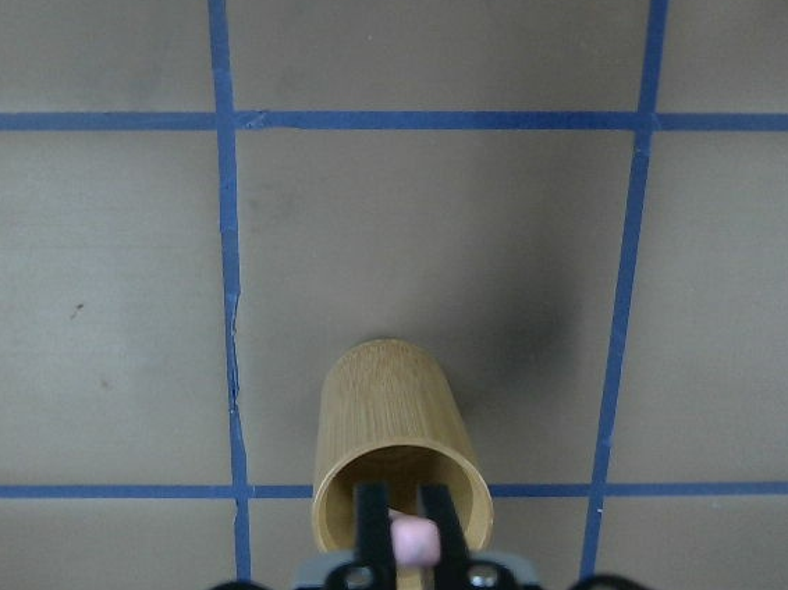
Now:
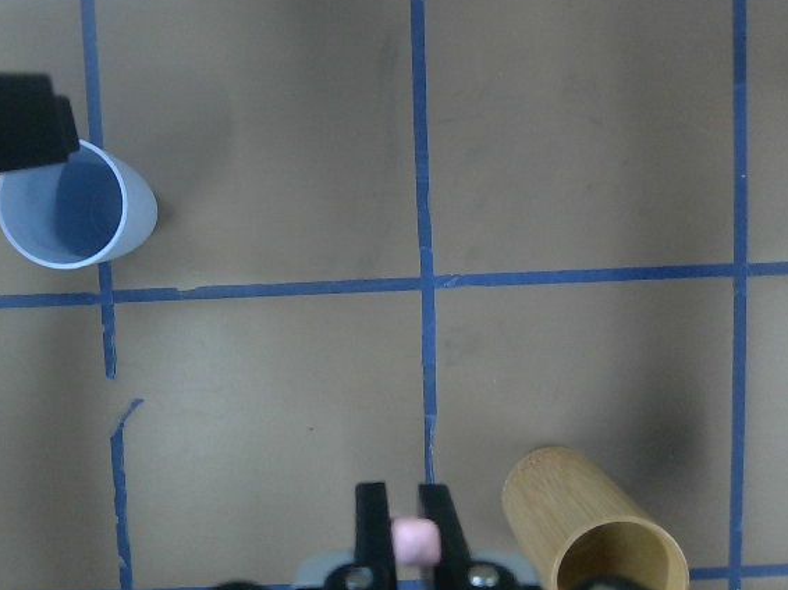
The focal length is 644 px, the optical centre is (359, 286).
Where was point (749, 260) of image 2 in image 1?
[658, 109]
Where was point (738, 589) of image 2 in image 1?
[600, 509]
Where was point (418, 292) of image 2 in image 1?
[212, 133]
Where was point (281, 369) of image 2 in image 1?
[35, 229]
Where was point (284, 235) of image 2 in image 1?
[23, 44]
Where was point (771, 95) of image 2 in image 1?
out of view
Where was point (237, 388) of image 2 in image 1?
out of view
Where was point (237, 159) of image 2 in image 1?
out of view
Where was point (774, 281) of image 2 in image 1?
[687, 138]
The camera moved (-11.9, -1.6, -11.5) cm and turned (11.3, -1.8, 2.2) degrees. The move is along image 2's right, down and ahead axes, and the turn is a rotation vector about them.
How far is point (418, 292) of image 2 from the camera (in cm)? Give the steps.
Same point in image 1: (212, 133)
Lens distortion: small
Without the rotation = (212, 133) rotated by (-11.3, 1.8, -2.2) degrees = (233, 268)
Parallax in x = 233 - 418 = -185 px
Pixels from centre = 233 - 359 = -126 px
Depth = (focal length * move right - pixels from centre * move ahead) / parallax = (644 * (-11.9) - (-126) * (-11.5)) / (-185) = (-7663.6 - 1449) / (-185) = -9112.6 / (-185) = 49.3 cm
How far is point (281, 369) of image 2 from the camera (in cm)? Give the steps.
Same point in image 1: (35, 229)
Lens distortion: small
Without the rotation = (35, 229) rotated by (-11.3, 1.8, -2.2) degrees = (59, 368)
Parallax in x = 59 - 281 = -222 px
Pixels from centre = 59 - 359 = -300 px
Depth = (focal length * move right - pixels from centre * move ahead) / parallax = (644 * (-11.9) - (-300) * (-11.5)) / (-222) = (-7663.6 - 3450) / (-222) = -11113.6 / (-222) = 50.1 cm
